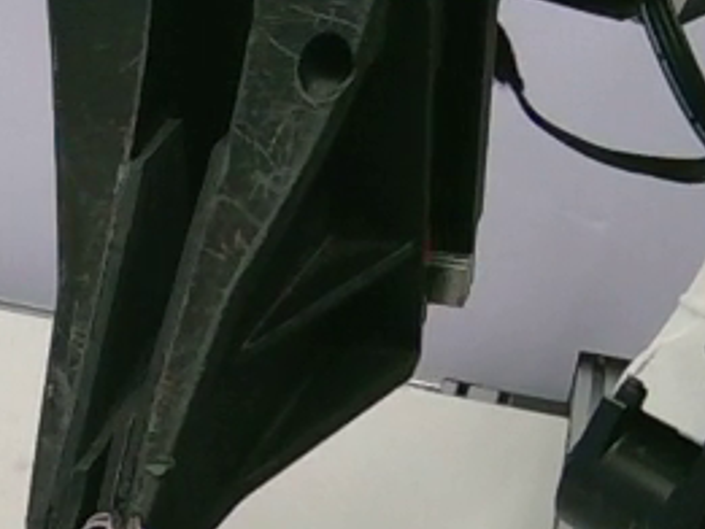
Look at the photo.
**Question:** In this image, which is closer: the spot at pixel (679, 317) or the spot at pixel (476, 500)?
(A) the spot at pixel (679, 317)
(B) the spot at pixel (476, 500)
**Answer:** (A) the spot at pixel (679, 317)

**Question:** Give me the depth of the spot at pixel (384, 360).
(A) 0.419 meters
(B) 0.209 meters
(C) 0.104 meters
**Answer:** (B) 0.209 meters

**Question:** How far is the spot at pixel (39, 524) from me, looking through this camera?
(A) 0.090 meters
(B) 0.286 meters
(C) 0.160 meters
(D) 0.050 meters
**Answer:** (C) 0.160 meters

